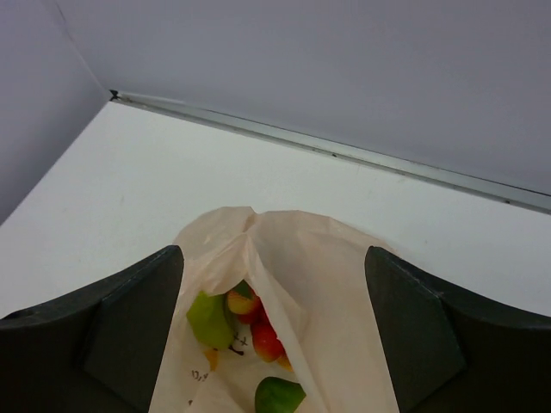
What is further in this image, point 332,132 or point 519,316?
point 332,132

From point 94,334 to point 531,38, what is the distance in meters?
0.40

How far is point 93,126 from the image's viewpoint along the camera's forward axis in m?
0.68

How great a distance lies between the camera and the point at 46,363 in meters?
0.06

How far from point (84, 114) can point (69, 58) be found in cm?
11.4

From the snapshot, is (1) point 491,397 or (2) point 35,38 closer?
(1) point 491,397

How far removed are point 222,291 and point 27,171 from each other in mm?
587

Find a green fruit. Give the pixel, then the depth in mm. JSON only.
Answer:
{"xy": [277, 397], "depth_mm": 339}

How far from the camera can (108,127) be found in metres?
0.67

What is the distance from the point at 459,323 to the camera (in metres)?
0.07

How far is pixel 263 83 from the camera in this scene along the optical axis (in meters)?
0.52

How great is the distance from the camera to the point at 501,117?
390mm

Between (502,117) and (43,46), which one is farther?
(43,46)

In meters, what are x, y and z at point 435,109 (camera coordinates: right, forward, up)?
(0.204, 0.423, 0.120)

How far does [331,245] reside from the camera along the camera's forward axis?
0.45 metres

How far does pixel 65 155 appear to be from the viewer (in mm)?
654

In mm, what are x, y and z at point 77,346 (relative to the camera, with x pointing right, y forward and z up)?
(-42, 73, -31)

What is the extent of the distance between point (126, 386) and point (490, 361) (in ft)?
0.30
